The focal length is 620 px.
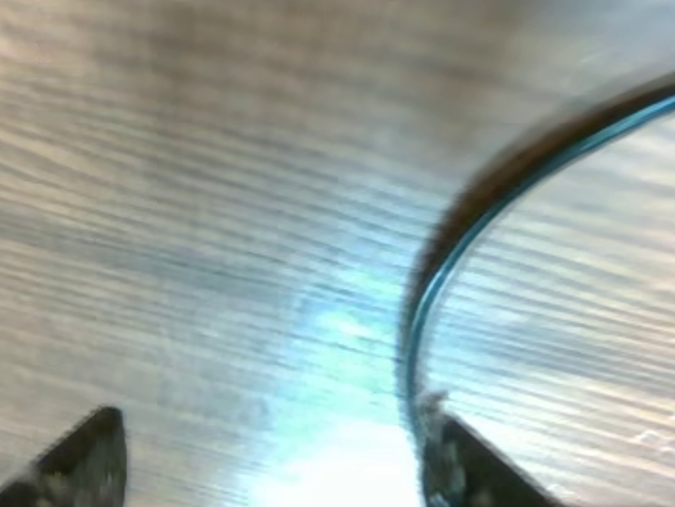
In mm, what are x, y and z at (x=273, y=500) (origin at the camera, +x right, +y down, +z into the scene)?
(-19, 70, 177)

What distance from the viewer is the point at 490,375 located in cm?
14.8

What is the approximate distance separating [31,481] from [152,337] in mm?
87

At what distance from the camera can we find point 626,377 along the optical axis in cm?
14.5

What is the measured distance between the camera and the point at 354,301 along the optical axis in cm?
14.1

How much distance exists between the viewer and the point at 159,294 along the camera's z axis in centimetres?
14.5

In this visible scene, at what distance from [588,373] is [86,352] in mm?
122

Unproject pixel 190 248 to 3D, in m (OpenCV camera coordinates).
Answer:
(-0.034, -0.001, 0.138)

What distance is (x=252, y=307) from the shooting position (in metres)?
0.14

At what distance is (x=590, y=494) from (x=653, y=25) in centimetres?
11.5

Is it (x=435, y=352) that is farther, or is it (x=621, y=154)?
(x=435, y=352)

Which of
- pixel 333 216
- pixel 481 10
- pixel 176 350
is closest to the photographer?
pixel 481 10

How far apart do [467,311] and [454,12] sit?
0.209ft

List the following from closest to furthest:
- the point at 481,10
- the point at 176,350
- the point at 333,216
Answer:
the point at 481,10 < the point at 333,216 < the point at 176,350

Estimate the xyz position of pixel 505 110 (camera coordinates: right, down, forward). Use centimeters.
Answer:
(3.1, -2.7, 11.6)

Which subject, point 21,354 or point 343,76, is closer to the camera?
point 343,76

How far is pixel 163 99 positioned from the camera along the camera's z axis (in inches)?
4.74

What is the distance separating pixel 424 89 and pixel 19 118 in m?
0.09

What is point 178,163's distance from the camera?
0.13 m

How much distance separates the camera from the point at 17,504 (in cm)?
6.1

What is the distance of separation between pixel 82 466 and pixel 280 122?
7.4 centimetres

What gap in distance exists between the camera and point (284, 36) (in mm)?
113
